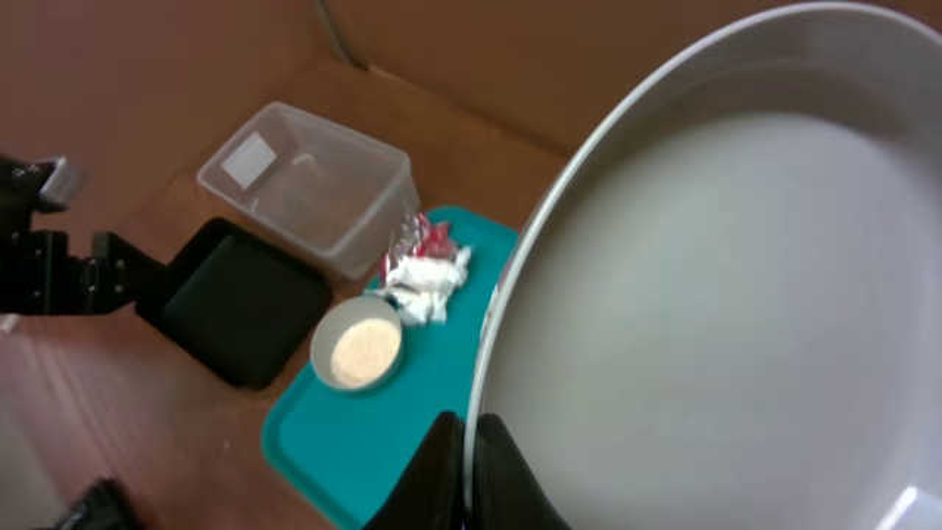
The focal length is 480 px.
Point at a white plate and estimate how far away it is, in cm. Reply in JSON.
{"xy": [711, 358], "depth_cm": 13.7}
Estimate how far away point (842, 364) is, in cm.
15.0
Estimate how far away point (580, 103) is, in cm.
63.8
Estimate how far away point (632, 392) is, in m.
0.130
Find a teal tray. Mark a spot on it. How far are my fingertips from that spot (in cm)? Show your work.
Where the fingertips would meet: pixel (465, 438), depth ≈ 9.5 cm
Teal tray: pixel (342, 439), depth ≈ 57.7 cm
Ahead = object depth − fingertip depth = 57.7 − 9.5 = 48.2 cm
Right of the fingertips ≈ -15.1 cm
Down from the fingertips ≈ 17.9 cm
Total distance = √(ahead² + right² + down²) = √(48.2² + (-15.1)² + 17.9²) = 53.6 cm
